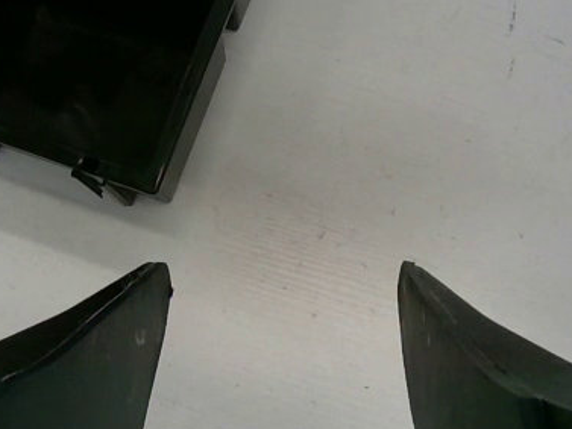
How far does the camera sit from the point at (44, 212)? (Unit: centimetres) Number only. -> 36
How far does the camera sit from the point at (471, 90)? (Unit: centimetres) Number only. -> 39
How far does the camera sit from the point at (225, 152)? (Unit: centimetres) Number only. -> 37
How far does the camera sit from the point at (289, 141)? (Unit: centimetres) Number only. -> 38
